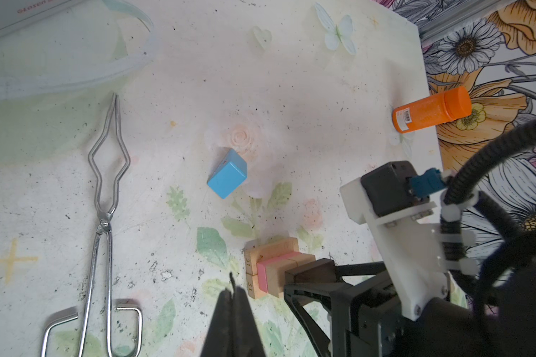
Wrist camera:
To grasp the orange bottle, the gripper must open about 0.052 metres.
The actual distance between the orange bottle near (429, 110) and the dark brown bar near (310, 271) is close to 0.400 metres.
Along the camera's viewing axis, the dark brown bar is 0.240 metres out.
